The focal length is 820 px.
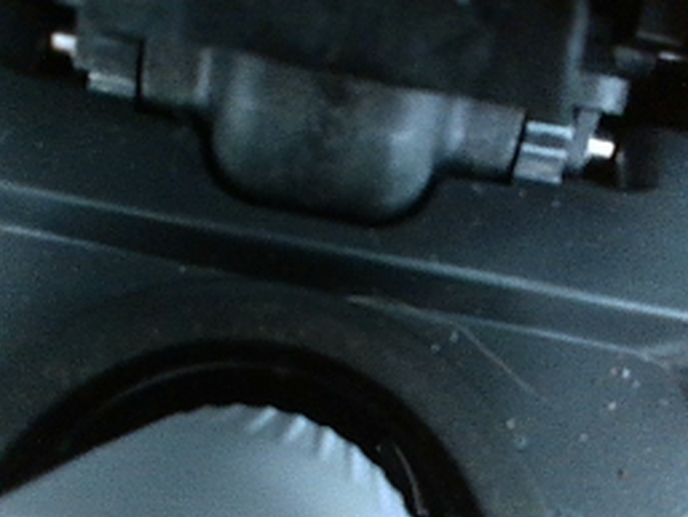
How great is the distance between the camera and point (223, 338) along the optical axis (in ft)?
0.251

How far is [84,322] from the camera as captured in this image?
7.5 cm

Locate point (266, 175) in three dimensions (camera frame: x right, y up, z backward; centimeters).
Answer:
(-0.7, 0.8, -7.8)

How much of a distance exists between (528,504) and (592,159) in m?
0.036

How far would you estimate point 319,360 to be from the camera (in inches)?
3.07

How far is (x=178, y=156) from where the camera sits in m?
0.080

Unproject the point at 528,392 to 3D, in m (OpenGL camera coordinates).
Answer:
(0.019, -0.014, -0.085)

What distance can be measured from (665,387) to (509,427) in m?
0.017

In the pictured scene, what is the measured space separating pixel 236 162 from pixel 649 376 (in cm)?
4.8

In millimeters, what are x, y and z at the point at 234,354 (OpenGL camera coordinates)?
(-11, -9, -80)

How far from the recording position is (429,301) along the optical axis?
0.084 m

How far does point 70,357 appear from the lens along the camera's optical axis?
7.4 cm

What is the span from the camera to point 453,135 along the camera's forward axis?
79 millimetres

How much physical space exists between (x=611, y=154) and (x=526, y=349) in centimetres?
2.2

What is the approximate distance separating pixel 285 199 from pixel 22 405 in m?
0.030

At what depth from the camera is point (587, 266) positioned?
0.080 metres

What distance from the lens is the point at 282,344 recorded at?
0.253 feet
